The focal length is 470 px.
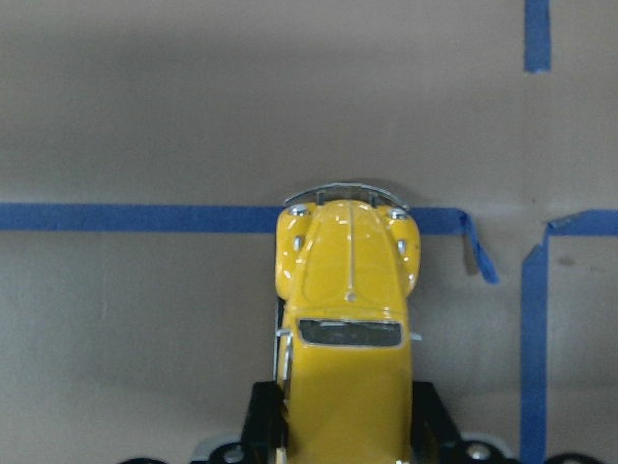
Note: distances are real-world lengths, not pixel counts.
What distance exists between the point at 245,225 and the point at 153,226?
0.034 meters

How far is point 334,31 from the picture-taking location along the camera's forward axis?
0.588ft

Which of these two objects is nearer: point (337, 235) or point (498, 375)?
point (337, 235)

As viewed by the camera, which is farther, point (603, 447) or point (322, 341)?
point (603, 447)

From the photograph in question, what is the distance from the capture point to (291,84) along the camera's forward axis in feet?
0.587

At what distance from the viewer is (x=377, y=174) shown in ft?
0.590

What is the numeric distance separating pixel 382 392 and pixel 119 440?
10.8 cm

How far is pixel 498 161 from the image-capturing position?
181 mm

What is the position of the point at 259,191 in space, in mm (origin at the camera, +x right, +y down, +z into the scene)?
(-19, -15, 179)

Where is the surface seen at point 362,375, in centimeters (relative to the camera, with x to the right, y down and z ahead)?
(1.5, 4.0, 13.3)

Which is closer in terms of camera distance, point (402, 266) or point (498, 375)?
point (402, 266)

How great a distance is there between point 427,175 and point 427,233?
22 millimetres

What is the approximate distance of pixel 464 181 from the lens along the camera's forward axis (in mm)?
181

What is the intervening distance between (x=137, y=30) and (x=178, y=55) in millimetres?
18

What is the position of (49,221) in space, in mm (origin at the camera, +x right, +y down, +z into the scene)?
(-97, -4, 177)

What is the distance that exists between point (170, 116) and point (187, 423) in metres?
0.116

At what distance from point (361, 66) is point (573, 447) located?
16.8 cm

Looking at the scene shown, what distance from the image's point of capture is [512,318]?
0.595ft

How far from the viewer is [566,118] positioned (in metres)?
0.181

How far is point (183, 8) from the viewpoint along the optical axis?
0.178 meters

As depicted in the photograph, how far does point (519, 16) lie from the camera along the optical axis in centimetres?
18.0
